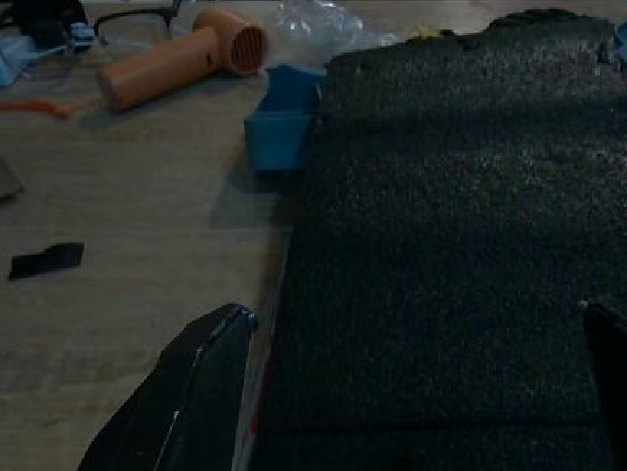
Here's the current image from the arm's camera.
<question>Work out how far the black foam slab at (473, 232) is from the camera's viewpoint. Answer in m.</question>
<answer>0.209 metres</answer>
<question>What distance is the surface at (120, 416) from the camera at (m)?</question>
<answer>0.076 metres</answer>
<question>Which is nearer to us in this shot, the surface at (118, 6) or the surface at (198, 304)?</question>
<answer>the surface at (198, 304)</answer>
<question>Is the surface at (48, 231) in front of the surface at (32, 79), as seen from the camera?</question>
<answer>yes</answer>
